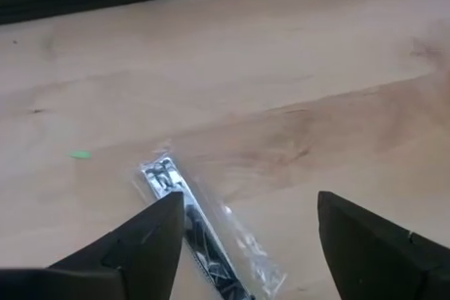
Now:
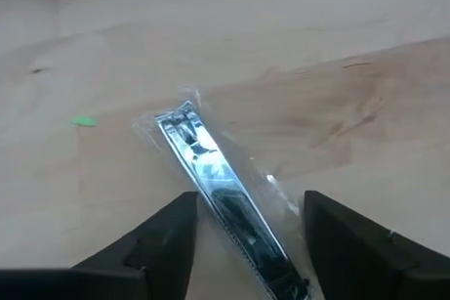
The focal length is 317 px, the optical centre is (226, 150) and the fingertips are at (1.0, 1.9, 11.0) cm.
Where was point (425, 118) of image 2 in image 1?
[345, 152]
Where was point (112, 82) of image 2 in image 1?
[103, 123]
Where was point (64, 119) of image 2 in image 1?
[63, 153]
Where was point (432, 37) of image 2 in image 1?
[347, 91]
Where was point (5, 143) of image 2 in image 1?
[12, 173]
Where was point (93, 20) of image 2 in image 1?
[84, 68]
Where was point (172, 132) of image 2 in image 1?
[153, 179]
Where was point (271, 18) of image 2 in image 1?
[229, 74]
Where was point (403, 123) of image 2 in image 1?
[328, 155]
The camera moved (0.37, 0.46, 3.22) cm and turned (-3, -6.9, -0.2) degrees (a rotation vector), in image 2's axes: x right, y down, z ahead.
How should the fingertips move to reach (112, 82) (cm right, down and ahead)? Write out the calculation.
Same point in image 1: (103, 123)
Lens distortion: small
With the camera's turn undone = (103, 123) rotated by (3, 6.9, 0.2) degrees = (145, 107)
Parallax in x = 145 - 112 = 33 px
Pixels from centre = 145 - 226 = -81 px
Depth = (focal length · move right - pixels from centre · move ahead) / parallax = (317 · 0.37 - (-81) · 3.22) / 33 = (117.29 - (-260.82)) / 33 = 378.11 / 33 = 11.5 cm
Right of the camera = (x - centre x) · depth / focal length = (112 - 226) · 11.5 / 317 = -4.1 cm
Down from the camera = (y - centre y) · depth / focal length = (82 - 150) · 11.5 / 317 = -2.5 cm
From the fingertips = (right, down, depth) - fingertips = (-4.1, -2.5, 11.5) - (1.0, 1.9, 11.0) = (-5.1, -4.4, 0.5) cm
Would closing now pinch that exact spot? no
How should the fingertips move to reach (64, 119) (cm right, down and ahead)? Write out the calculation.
Same point in image 1: (63, 153)
Lens distortion: small
With the camera's turn undone = (63, 153) rotated by (3, 6.9, 0.2) degrees = (109, 136)
Parallax in x = 109 - 64 = 45 px
Pixels from centre = 109 - 226 = -117 px
Depth = (focal length · move right - pixels from centre · move ahead) / parallax = (317 · 0.37 - (-117) · 3.22) / 45 = (117.29 - (-376.74)) / 45 = 494.03 / 45 = 11.0 cm
Right of the camera = (x - centre x) · depth / focal length = (64 - 226) · 11.0 / 317 = -5.6 cm
Down from the camera = (y - centre y) · depth / focal length = (119 - 150) · 11.0 / 317 = -1.1 cm
From the fingertips = (right, down, depth) - fingertips = (-5.6, -1.1, 11.0) - (1.0, 1.9, 11.0) = (-6.6, -3.0, 0.0) cm
Would closing now pinch that exact spot? no
